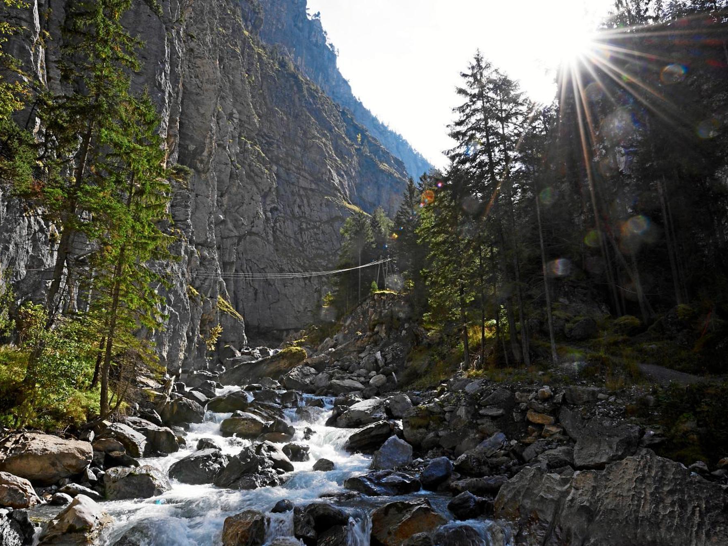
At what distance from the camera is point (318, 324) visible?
5373 centimetres

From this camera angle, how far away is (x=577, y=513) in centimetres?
767

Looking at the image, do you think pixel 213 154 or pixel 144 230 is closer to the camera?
pixel 144 230

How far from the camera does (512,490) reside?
29.6 feet

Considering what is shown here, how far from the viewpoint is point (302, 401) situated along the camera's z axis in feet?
82.4

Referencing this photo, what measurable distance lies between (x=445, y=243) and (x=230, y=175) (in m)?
63.3

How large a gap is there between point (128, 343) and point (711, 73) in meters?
27.6

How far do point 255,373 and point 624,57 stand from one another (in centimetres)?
3407

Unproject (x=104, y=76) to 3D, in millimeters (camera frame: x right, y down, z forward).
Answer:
(-9514, -7207, 14717)

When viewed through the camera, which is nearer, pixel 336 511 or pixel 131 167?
pixel 336 511

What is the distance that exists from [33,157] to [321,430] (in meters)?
16.0

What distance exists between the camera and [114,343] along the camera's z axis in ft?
49.3

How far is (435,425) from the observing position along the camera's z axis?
15.5 metres

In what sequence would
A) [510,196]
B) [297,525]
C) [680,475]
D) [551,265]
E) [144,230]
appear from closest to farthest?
1. [680,475]
2. [297,525]
3. [144,230]
4. [510,196]
5. [551,265]

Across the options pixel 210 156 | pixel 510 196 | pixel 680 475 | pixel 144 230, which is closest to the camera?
pixel 680 475

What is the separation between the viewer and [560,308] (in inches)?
937

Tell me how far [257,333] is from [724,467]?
71812mm

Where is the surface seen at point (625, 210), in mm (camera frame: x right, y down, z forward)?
(15671, -3726, 24319)

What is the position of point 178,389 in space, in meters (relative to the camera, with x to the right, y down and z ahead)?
(-11.80, 7.41, 25.53)

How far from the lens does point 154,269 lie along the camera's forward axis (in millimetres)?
28021

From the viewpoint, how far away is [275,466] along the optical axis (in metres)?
13.3

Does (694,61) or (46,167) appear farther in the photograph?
(694,61)

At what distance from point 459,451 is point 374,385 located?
518 inches
